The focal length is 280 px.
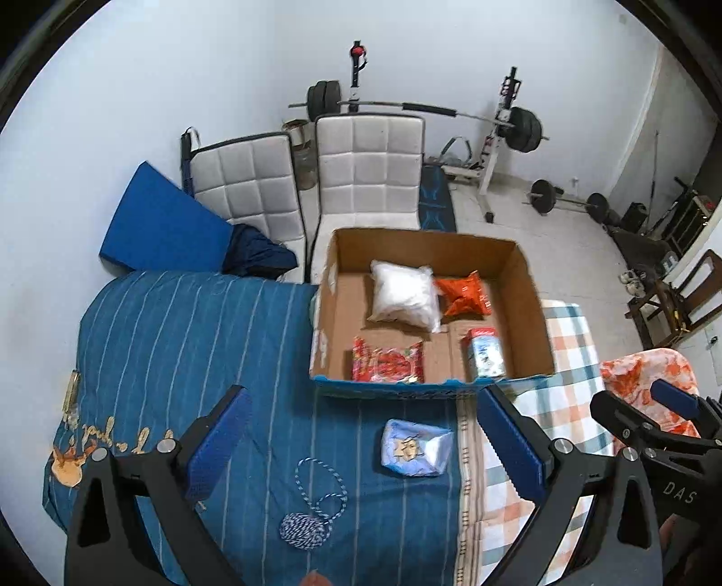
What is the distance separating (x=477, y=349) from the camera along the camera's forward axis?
0.40 m

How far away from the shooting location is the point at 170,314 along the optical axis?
1.463 feet

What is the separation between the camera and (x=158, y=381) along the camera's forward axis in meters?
0.38

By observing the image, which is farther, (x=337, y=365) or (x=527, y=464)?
(x=337, y=365)

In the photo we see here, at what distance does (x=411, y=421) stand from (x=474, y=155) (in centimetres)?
207.1

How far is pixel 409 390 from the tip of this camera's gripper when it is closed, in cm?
22.2

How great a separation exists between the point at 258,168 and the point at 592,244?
249.8 cm

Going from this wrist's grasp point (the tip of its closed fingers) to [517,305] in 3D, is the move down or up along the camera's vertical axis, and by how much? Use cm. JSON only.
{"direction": "up", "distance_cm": 3.9}

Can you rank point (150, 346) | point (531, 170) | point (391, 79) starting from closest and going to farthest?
point (150, 346) → point (391, 79) → point (531, 170)

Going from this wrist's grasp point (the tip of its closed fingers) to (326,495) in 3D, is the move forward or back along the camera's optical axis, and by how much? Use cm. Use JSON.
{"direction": "forward", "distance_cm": 18.6}

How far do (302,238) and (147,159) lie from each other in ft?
2.08

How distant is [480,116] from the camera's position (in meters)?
1.49

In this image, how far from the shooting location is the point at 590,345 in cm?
43.7

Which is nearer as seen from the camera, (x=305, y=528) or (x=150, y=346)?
(x=305, y=528)

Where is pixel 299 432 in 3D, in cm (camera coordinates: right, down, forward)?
(-9.1, 18.2, 36.7)

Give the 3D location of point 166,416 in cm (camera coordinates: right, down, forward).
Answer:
(-32.8, 18.2, 35.3)

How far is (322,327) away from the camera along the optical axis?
15.02 inches

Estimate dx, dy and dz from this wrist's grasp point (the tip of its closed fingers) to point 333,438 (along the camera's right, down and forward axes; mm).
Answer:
(-40, 152, 235)

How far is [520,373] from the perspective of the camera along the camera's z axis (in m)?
0.40

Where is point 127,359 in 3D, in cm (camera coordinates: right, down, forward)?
(-44.8, 9.9, 38.1)

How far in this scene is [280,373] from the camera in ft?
1.37

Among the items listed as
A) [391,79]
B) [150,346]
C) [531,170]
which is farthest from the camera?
[531,170]

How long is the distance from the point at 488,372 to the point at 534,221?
197.9cm

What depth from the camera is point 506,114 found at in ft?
4.18

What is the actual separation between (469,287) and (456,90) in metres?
1.76

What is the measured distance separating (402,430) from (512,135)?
1.83 metres

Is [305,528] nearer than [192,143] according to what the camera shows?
Yes
